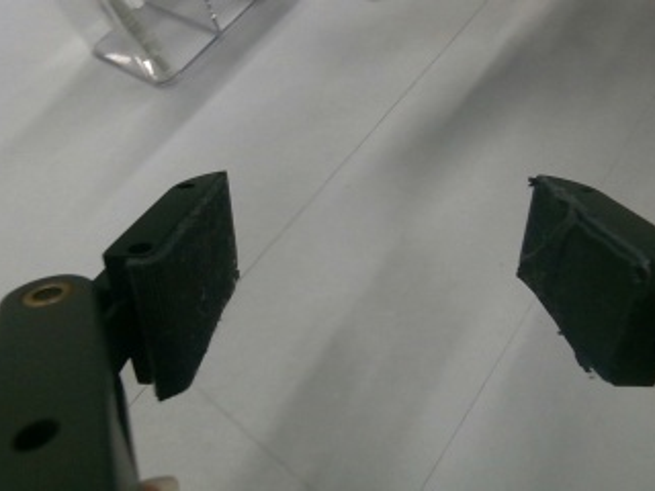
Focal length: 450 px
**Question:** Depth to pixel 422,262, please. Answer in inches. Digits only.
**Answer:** 6.5

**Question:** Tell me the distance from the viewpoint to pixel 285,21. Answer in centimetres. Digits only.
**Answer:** 23.2

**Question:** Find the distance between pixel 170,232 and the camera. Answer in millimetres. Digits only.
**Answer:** 79

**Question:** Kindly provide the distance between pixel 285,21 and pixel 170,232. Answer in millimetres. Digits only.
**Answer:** 191

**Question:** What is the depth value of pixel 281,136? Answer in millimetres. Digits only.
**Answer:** 199

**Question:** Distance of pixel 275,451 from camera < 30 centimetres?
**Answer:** yes

